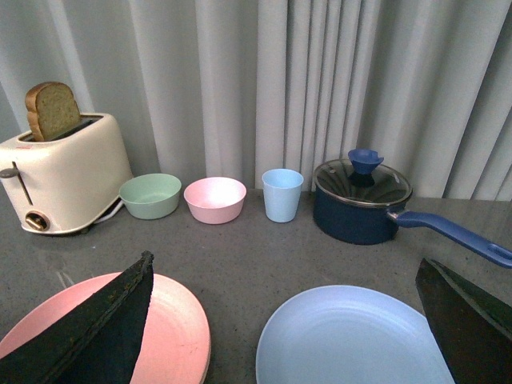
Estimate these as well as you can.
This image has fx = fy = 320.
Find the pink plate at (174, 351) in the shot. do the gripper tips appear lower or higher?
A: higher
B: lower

A

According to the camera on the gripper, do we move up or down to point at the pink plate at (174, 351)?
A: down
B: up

A

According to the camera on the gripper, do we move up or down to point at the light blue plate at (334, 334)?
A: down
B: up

A

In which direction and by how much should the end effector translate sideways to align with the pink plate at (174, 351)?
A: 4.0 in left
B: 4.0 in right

A

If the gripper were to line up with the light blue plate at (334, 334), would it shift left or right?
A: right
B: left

A

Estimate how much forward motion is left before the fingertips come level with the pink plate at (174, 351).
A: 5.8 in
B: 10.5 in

A

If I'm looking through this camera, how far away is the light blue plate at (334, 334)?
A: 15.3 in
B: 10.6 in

A

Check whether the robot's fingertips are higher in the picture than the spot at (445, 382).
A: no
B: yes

B

